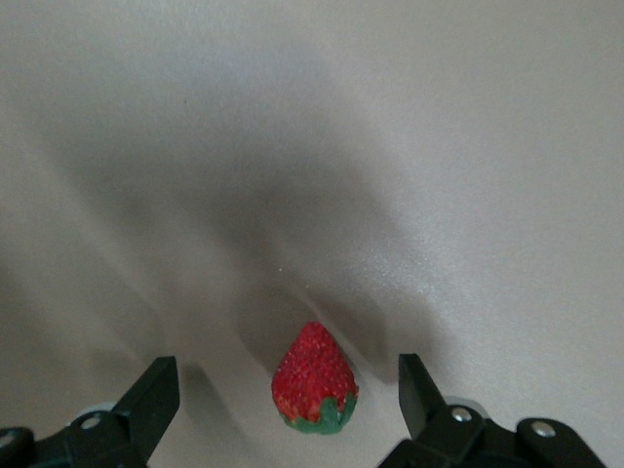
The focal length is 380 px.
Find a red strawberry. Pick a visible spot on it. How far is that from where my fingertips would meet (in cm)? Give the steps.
Where the fingertips would meet: at (289, 372), depth ≈ 16.4 cm
Red strawberry: at (315, 389), depth ≈ 13.2 cm
Ahead = object depth - fingertip depth = 13.2 - 16.4 = -3.2 cm
Right of the fingertips ≈ 1.1 cm
Down from the fingertips ≈ -0.6 cm
Straight-line distance = √(ahead² + right² + down²) = √((-3.2)² + 1.1² + (-0.6)²) = 3.4 cm
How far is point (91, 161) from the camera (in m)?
0.15
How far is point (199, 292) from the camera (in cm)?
15.0
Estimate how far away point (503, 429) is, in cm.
10.9
